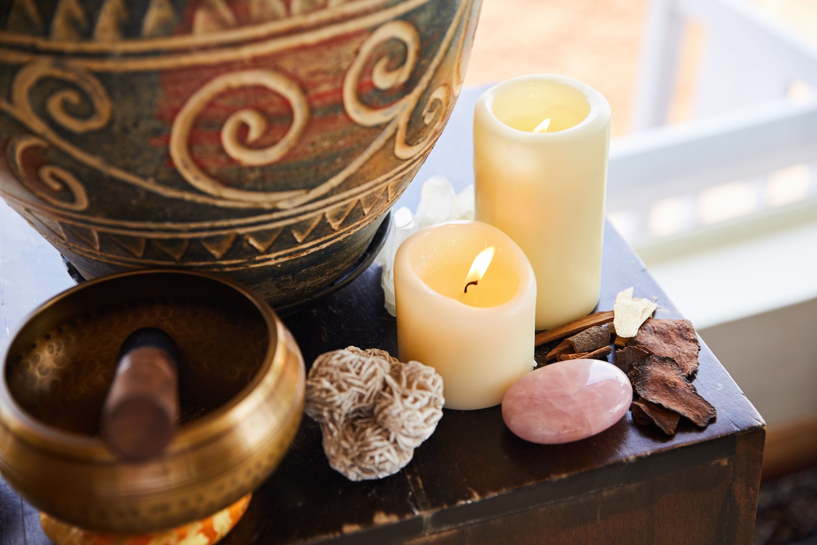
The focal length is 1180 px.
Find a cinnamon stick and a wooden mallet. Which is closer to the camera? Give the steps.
Cinnamon stick: pixel (572, 328), depth ≈ 66.3 cm
Wooden mallet: pixel (142, 396), depth ≈ 48.1 cm
Comparison: 48.1 < 66.3
Closer to the camera: wooden mallet
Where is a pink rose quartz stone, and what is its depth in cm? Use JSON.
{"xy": [566, 400], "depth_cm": 58.8}
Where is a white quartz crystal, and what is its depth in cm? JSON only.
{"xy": [424, 216], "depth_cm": 71.0}
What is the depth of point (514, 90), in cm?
67.0
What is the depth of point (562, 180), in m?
0.621
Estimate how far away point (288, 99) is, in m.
0.512
